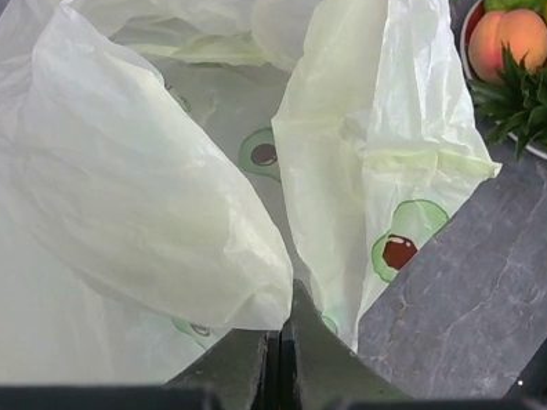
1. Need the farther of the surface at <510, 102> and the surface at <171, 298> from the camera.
the surface at <510, 102>
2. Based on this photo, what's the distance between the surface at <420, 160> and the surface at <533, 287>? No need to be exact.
about 0.36 m
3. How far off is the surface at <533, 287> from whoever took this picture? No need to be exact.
about 0.50 m
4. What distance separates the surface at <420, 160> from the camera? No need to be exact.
about 0.21 m
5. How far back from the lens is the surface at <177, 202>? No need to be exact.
about 0.12 m
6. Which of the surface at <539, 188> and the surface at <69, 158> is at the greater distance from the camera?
the surface at <539, 188>
